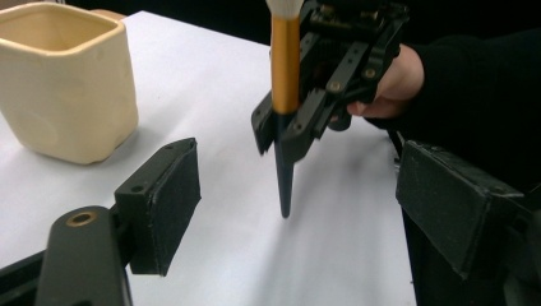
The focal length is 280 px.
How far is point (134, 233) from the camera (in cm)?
6.9
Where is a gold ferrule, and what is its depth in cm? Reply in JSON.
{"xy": [285, 37], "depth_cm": 11.0}
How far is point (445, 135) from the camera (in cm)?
27.5
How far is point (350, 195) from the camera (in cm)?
29.1
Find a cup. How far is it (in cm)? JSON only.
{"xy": [68, 105], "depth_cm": 20.6}
